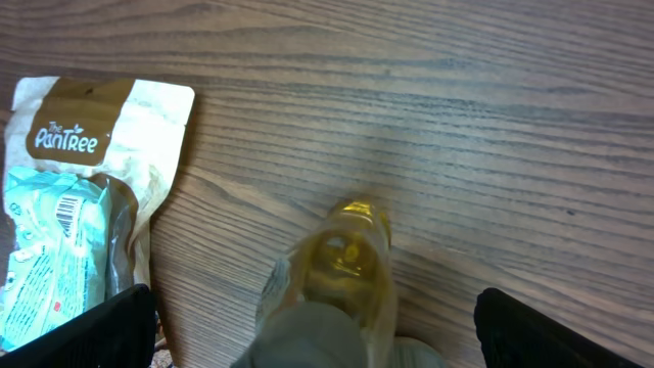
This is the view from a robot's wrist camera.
Question: Do we move right or left to line up with the snack pouch near 94,133?
Answer: Left

Question: Up-down offset from the TCP line to the snack pouch near 94,133, per the wrist camera (mm)? Roughly is fine. Say it as you would aloud.
Answer: Up ten millimetres

Question: Determine the left-right offset of the barcode from the fingertips. Report lengths in mm. Roughly is fine. Say it as you would aloud.
Answer: Left one hundred fifty-five millimetres

Question: How far ahead, along the approach direction, is the barcode from the gripper fingers (mm)? Roughly is fine. Say it as you would aloud.
Answer: Ninety-nine millimetres

